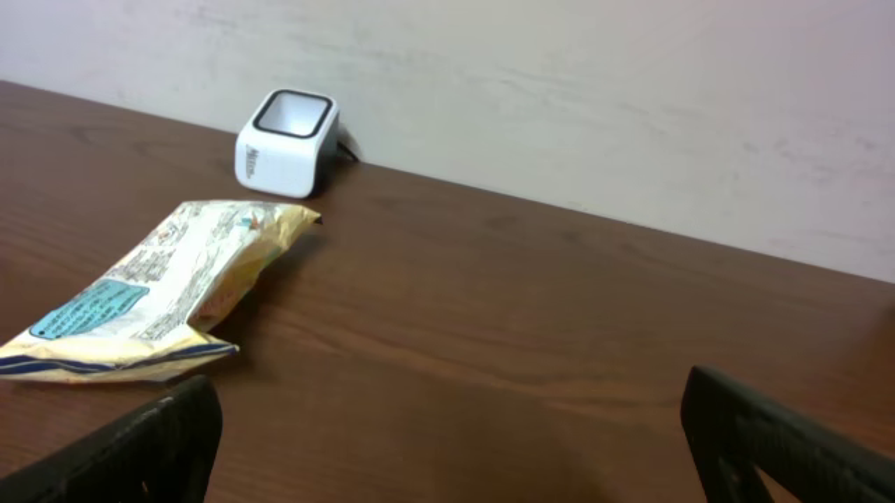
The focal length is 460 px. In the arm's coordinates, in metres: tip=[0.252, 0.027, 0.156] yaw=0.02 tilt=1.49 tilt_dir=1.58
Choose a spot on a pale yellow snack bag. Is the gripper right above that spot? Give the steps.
Pale yellow snack bag: pixel (126, 334)
Spot straight below the gripper: below the picture
Offset right in the picture: about -0.161 m
Offset up in the picture: about 0.126 m
Picture right, in the arm's axes = (cos(yaw), sin(yaw)) = (cos(0.02), sin(0.02)) = (1.000, 0.020)
Picture up, in the arm's axes = (-sin(yaw), cos(yaw)) = (-0.020, 1.000)
Move = offset right * picture right + offset up * picture up = -0.161 * (1.000, 0.020) + 0.126 * (-0.020, 1.000) = (-0.164, 0.123) m
Target = tip + move = (0.252, 0.027) + (-0.164, 0.123) = (0.088, 0.150) m
Distance to move = sqrt((-0.164)^2 + 0.123^2) = 0.205 m
Lined up (within 0.02 m)? 0.205 >= 0.02, so no
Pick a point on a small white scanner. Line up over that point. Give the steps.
Small white scanner: pixel (287, 140)
Spot straight below the gripper: below the picture
Offset right in the picture: about -0.159 m
Offset up in the picture: about 0.409 m
Picture right, in the arm's axes = (cos(yaw), sin(yaw)) = (cos(0.02), sin(0.02)) = (1.000, 0.020)
Picture up, in the arm's axes = (-sin(yaw), cos(yaw)) = (-0.020, 1.000)
Move = offset right * picture right + offset up * picture up = -0.159 * (1.000, 0.020) + 0.409 * (-0.020, 1.000) = (-0.167, 0.406) m
Target = tip + move = (0.252, 0.027) + (-0.167, 0.406) = (0.085, 0.433) m
Distance to move = sqrt((-0.167)^2 + 0.406^2) = 0.439 m
Lined up to begin with (within 0.02 m)? 0.439 >= 0.02, so no
